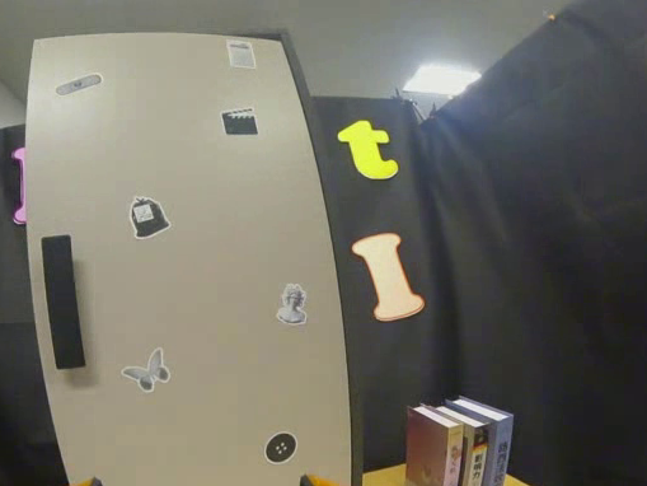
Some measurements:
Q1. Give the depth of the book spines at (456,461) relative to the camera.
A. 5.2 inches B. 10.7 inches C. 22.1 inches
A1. C. 22.1 inches

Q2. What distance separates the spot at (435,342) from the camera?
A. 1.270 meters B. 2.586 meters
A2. A. 1.270 meters

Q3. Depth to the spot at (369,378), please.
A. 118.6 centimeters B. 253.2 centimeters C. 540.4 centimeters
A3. A. 118.6 centimeters

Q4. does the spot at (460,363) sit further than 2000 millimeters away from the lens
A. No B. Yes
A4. A. No

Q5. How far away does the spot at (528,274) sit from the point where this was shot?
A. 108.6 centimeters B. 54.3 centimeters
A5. A. 108.6 centimeters

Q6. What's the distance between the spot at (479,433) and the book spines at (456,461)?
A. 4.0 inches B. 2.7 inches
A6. B. 2.7 inches

